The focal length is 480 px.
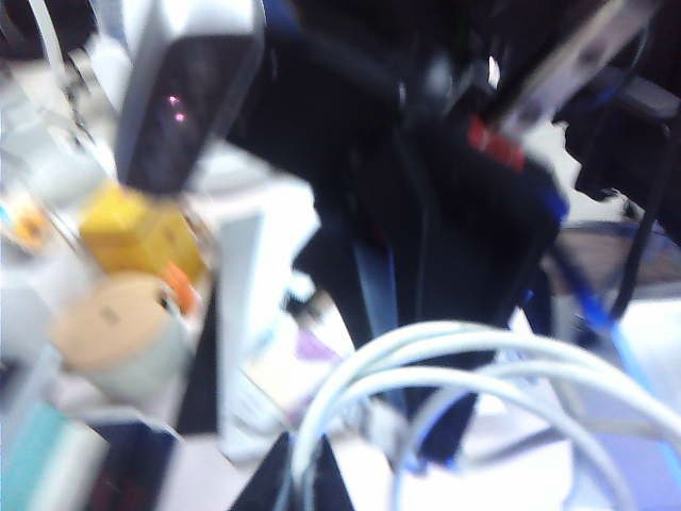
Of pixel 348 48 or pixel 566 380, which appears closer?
pixel 566 380

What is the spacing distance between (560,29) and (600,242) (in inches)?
64.44

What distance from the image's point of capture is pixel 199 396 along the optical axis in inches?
17.11

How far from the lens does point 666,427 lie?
0.364 feet

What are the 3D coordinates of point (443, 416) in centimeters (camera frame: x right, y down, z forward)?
(2.3, 4.0, 12.0)

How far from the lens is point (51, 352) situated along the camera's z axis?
368 mm

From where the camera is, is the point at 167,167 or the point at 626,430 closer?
the point at 626,430

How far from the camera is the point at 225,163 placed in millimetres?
668

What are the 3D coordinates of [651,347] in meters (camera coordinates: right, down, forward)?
(0.260, 0.078, 0.418)

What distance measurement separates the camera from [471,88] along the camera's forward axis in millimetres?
139

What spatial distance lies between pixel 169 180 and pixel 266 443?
27.8 cm

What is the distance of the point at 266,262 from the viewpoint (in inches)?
20.54

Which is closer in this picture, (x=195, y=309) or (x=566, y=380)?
(x=566, y=380)

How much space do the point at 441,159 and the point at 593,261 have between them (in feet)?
5.134

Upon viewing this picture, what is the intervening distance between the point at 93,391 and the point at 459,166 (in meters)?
0.421

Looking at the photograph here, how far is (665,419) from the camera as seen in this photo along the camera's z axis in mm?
111

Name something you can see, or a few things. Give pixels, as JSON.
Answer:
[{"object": "cable", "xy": [426, 352]}]

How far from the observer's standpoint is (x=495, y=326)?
5.10 inches
